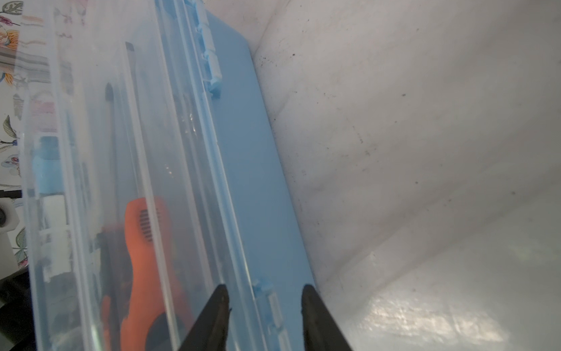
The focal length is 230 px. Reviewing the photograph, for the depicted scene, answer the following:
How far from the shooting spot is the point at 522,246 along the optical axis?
108 mm

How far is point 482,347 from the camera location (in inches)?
4.65

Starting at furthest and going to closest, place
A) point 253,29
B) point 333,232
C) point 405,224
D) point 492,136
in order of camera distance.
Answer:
point 253,29 → point 333,232 → point 405,224 → point 492,136

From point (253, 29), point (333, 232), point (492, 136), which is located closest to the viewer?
point (492, 136)

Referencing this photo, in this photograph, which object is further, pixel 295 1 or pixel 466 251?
pixel 295 1

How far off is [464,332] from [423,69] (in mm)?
125

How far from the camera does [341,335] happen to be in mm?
70

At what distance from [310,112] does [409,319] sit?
5.09 inches

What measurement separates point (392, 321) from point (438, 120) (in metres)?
0.108

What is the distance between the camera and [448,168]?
0.120 meters

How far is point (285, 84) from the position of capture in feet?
0.548

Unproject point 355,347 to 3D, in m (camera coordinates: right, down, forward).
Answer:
(0.047, 0.103, 0.152)

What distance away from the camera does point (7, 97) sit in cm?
52.5

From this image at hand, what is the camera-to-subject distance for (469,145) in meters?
0.115

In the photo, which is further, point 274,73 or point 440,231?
point 274,73

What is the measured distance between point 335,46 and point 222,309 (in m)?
0.149

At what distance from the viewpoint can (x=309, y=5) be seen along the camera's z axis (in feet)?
0.503

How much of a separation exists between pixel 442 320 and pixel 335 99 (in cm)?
12.8

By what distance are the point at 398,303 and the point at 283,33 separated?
0.181 meters

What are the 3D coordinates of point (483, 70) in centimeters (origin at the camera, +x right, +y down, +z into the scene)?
(9.2, -4.5, 11.0)

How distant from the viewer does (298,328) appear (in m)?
0.122

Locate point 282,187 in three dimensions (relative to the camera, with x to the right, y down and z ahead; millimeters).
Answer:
(1, 7, 161)

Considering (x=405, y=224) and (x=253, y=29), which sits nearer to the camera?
(x=405, y=224)
